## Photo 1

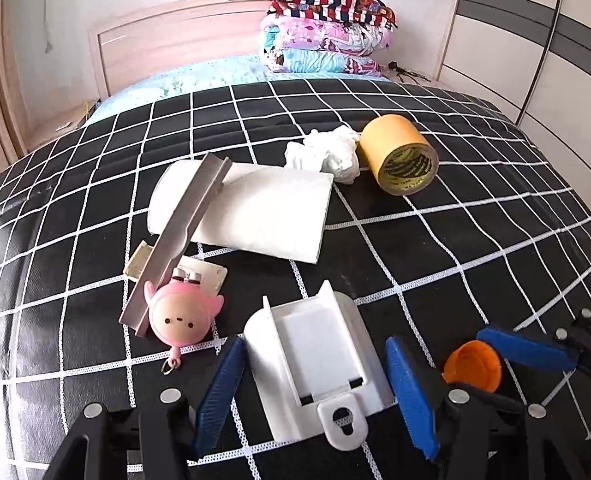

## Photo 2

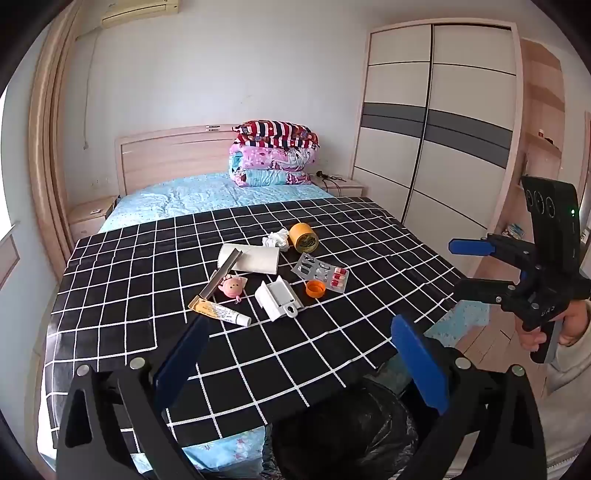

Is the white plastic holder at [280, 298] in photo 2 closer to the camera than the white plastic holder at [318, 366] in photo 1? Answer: No.
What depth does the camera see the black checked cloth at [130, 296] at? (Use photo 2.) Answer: 27.8 centimeters.
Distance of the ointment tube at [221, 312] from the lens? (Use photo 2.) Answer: 28.4 centimeters.
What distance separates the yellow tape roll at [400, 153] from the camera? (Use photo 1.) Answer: 16.8 centimeters.
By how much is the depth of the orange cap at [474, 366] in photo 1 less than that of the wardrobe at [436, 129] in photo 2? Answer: 133.8 centimeters.
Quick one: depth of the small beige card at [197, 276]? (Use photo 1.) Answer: 12.3 centimeters.
